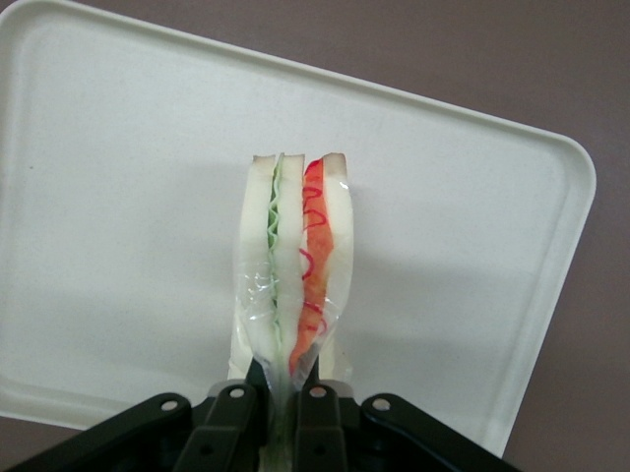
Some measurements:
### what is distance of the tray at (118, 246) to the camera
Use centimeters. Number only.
25.0

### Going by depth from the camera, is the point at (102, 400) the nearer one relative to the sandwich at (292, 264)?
no

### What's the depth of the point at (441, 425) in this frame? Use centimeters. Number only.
10.1

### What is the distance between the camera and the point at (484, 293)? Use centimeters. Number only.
26.6

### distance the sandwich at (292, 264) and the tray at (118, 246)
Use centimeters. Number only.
16.4

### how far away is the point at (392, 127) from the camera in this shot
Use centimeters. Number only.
24.5

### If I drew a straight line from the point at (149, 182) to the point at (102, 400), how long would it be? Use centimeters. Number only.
15.8

